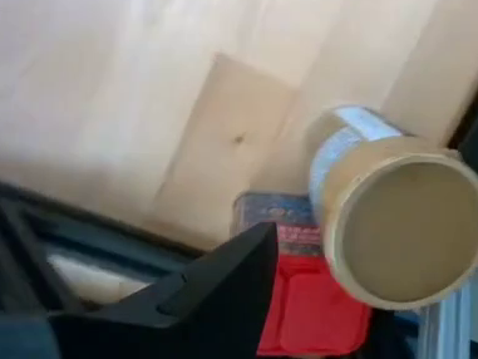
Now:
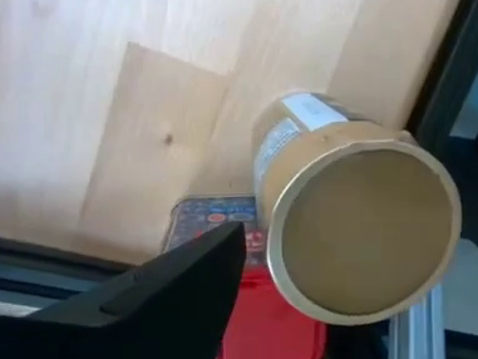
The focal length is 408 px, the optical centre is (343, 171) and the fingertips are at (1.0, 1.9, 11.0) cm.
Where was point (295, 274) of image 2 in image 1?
[351, 263]
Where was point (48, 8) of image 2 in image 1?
[155, 20]
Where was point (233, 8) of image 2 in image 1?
[310, 28]
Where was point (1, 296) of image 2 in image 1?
[92, 263]
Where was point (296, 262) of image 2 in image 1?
[353, 254]
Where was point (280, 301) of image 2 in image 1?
[334, 288]
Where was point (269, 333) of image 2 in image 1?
[322, 315]
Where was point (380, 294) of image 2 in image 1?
[418, 286]
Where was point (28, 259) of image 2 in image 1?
[112, 233]
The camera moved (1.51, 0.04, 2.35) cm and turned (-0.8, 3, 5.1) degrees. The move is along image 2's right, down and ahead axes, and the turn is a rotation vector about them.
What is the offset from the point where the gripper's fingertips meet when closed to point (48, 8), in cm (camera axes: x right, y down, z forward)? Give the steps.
Match in image 1: (155, 20)
Lens distortion: small
Corrected for the turn = (155, 20) rotated by (0.8, -3, -5.1) degrees = (114, 28)
Disparity in x = 114 - 48 = 66 px
Pixels from centre = 114 - 343 = -229 px
Depth = (focal length · move right - pixels from centre · move ahead) / disparity = (408 · 1.51 - (-229) · 2.35) / 66 = (616.08 - (-538.15)) / 66 = 1154.23 / 66 = 17.5 cm
Right of the camera ≈ -12.9 cm
Down from the camera ≈ -7.1 cm
From the fingertips = (right, down, depth) - fingertips = (-12.9, -7.1, 17.5) - (1.0, 1.9, 11.0) = (-13.9, -9.0, 6.5) cm
Between the fingers? no
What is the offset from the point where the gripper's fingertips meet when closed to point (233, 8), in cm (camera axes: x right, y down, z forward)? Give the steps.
Match in image 1: (310, 28)
Lens distortion: small
Corrected for the turn = (310, 28) rotated by (0.8, -3, -5.1) degrees = (275, 25)
Disparity in x = 275 - 233 = 42 px
Pixels from centre = 275 - 343 = -68 px
Depth = (focal length · move right - pixels from centre · move ahead) / disparity = (408 · 1.51 - (-68) · 2.35) / 42 = (616.08 - (-159.8)) / 42 = 775.88 / 42 = 18.5 cm
Right of the camera = (x - centre x) · depth / focal length = (233 - 343) · 18.5 / 408 = -5.0 cm
Down from the camera = (y - centre y) · depth / focal length = (8 - 171) · 18.5 / 408 = -7.4 cm
From the fingertips = (right, down, depth) - fingertips = (-5.0, -7.4, 18.5) - (1.0, 1.9, 11.0) = (-6.0, -9.3, 7.5) cm
Between the fingers? no
